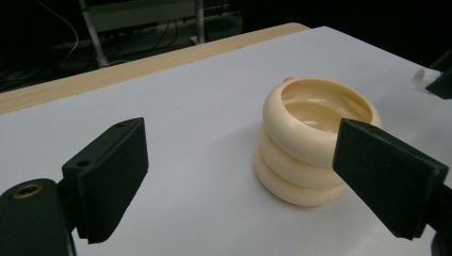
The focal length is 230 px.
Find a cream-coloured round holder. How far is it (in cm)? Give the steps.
Position in the image: (308, 104)
Edges: (276, 194), (339, 84)
Apparent size = √((339 - 276)² + (194 - 84)²) = 127 px
True size ≈ 12.7 cm
Distance from the camera = focal length · true size / apparent size = 230 · 12.7 / 127 = 23.0 cm
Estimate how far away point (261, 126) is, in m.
0.236
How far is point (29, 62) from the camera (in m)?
1.339
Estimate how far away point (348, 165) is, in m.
0.093
